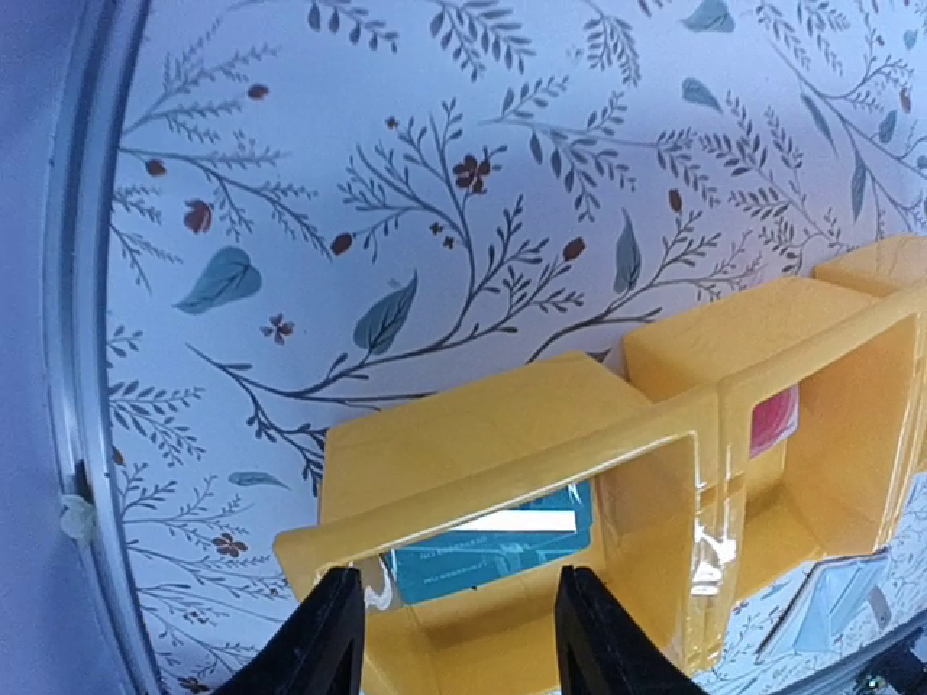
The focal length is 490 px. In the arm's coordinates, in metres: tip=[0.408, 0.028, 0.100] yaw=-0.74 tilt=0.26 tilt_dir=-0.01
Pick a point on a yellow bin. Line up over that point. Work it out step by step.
Yellow bin: pixel (426, 466)
Going straight down, the gripper lands at: (445, 537)
Gap right in the image ≈ 0.000 m
Gap up in the image ≈ 0.006 m
Image right, in the arm's axes = (cos(yaw), sin(yaw)) = (cos(-0.74), sin(-0.74)) = (0.738, -0.674)
Image up, in the arm's axes = (-sin(yaw), cos(yaw)) = (0.674, 0.738)
Move = gap right × image right + gap up × image up = 0.000 × (0.738, -0.674) + 0.006 × (0.674, 0.738) = (0.004, 0.004) m
Goal = tip + move = (0.408, 0.028) + (0.004, 0.004) = (0.412, 0.032) m
Distance to move = √(0.004² + 0.004²) = 0.006 m
Lined up already (within 0.02 m)? 0.006 < 0.02, so yes
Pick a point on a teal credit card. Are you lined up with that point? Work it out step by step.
Teal credit card: pixel (455, 561)
Going straight down, the gripper lands at: (445, 537)
Gap right in the image ≈ 0.013 m
Gap up in the image ≈ -0.061 m
Image right, in the arm's axes = (cos(yaw), sin(yaw)) = (cos(-0.74), sin(-0.74)) = (0.738, -0.674)
Image up, in the arm's axes = (-sin(yaw), cos(yaw)) = (0.674, 0.738)
Move = gap right × image right + gap up × image up = 0.013 × (0.738, -0.674) + (-0.061) × (0.674, 0.738) = (-0.032, -0.054) m
Goal = tip + move = (0.408, 0.028) + (-0.032, -0.054) = (0.376, -0.026) m
Distance to move = √((-0.032)² + (-0.054)²) = 0.063 m
Lined up (within 0.02 m)? 0.063 ≥ 0.02, so no
